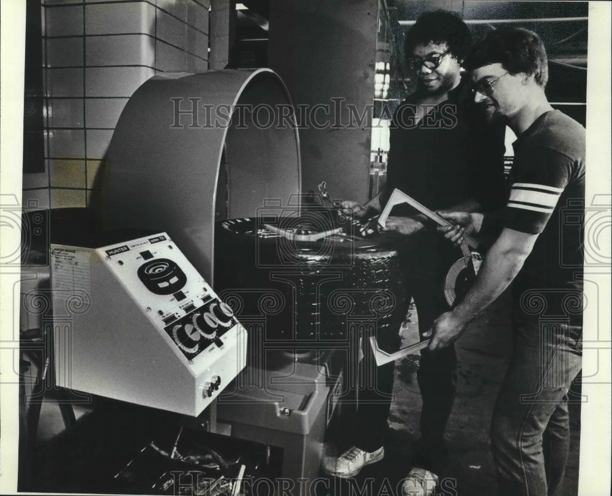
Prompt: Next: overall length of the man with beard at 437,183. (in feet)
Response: 5.3

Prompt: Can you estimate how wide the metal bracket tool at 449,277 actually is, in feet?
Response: 1.2

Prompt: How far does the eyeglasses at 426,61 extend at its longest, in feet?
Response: 0.5

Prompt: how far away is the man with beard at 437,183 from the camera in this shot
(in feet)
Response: 7.2

